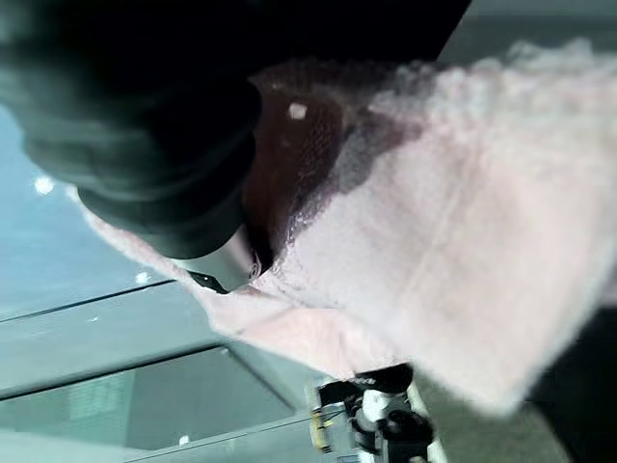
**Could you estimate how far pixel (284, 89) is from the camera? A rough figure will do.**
111 mm

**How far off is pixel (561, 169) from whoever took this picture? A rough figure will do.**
101 mm

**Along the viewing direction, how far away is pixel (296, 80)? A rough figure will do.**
105 mm

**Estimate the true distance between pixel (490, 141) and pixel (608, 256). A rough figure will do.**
53 mm

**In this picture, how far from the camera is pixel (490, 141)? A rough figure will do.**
104 mm

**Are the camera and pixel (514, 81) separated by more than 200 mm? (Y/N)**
N

